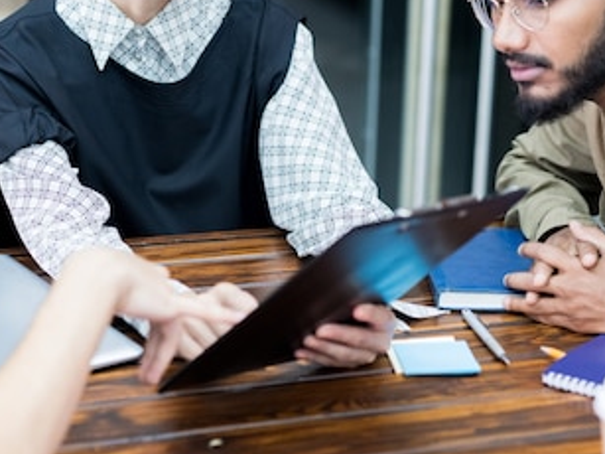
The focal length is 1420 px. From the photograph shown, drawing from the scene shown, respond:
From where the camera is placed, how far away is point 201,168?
2123 mm

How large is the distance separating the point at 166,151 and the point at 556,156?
0.57m

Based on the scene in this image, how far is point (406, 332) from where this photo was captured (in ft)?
5.41

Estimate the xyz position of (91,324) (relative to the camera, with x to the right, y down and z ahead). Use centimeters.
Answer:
(-18, 9, 124)

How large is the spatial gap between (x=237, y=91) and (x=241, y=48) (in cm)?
7

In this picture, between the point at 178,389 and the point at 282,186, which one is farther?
the point at 282,186

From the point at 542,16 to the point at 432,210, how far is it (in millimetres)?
613

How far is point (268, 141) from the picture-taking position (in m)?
2.12

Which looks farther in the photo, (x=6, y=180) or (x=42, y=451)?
(x=6, y=180)

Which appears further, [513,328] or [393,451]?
[513,328]

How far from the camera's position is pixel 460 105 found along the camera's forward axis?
3836 millimetres

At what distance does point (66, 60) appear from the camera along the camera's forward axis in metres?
2.03

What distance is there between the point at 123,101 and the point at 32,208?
287mm

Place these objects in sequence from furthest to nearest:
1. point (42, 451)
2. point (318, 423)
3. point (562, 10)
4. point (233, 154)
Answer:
1. point (233, 154)
2. point (562, 10)
3. point (318, 423)
4. point (42, 451)

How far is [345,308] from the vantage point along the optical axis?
1435 mm

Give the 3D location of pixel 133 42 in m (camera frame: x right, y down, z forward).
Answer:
(-0.25, -0.27, 2.05)

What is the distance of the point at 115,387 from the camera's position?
149 centimetres

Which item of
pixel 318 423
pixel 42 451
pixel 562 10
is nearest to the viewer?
pixel 42 451

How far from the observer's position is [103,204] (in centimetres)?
189

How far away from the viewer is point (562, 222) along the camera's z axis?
188 cm

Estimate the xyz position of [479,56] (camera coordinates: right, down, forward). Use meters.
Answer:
(0.45, -0.44, 3.65)

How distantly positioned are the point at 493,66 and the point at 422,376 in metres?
2.16

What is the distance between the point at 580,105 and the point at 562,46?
0.08 metres
